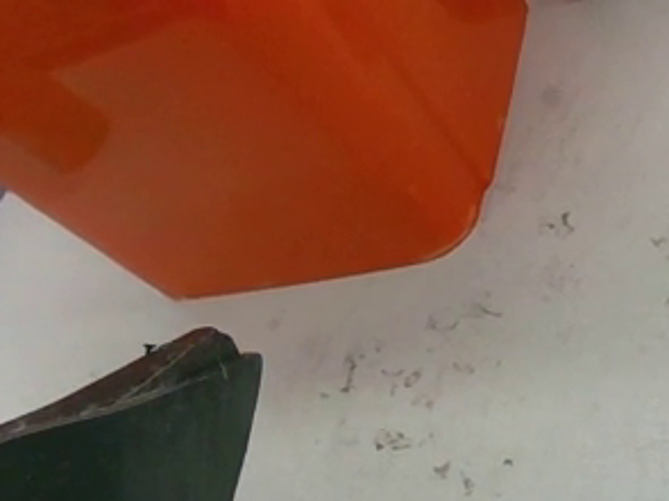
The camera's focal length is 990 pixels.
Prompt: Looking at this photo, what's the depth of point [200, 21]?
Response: roughly 409 millimeters

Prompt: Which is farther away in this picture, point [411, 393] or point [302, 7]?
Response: point [411, 393]

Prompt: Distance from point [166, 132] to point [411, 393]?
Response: roughly 167 millimeters

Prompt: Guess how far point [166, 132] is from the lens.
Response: roughly 479 millimeters

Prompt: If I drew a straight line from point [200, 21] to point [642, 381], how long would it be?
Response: roughly 235 millimeters

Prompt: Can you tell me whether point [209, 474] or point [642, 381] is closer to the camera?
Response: point [209, 474]

